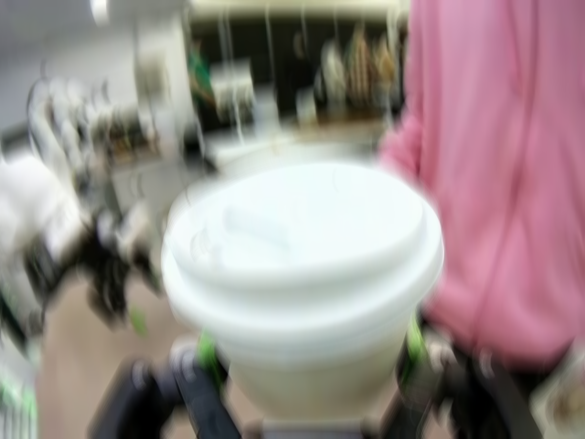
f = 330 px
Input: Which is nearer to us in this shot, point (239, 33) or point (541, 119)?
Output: point (541, 119)
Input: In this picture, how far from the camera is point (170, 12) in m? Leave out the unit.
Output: 4.8
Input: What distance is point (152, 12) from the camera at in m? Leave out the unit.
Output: 4.5
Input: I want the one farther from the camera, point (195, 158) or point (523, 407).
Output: point (195, 158)
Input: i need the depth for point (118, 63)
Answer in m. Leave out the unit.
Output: 4.8
